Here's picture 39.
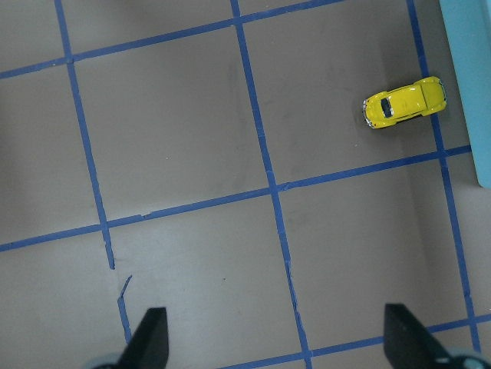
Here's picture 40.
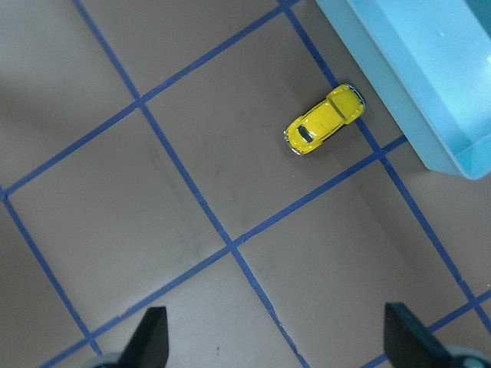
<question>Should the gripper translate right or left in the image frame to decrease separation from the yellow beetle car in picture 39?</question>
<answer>right</answer>
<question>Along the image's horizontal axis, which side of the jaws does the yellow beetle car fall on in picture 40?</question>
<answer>right</answer>
